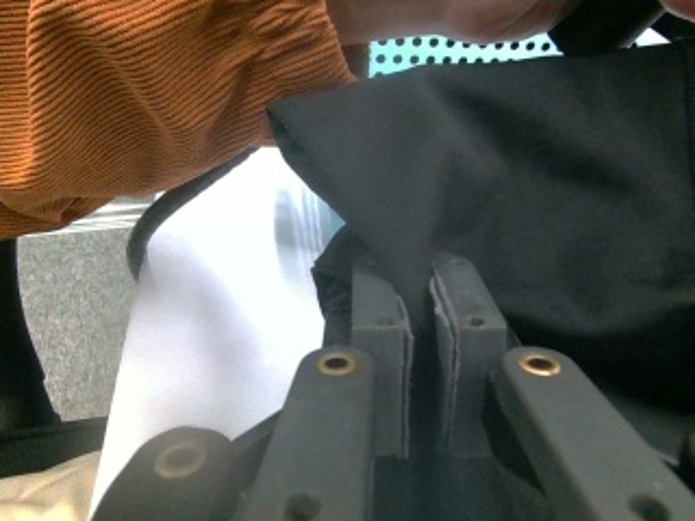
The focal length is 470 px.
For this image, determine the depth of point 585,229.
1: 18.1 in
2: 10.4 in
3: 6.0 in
3
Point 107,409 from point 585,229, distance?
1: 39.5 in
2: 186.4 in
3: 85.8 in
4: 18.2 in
1
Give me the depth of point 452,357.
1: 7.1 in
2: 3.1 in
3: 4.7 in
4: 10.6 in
2
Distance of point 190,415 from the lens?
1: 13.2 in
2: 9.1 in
2
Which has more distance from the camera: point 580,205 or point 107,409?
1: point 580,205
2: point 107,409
2
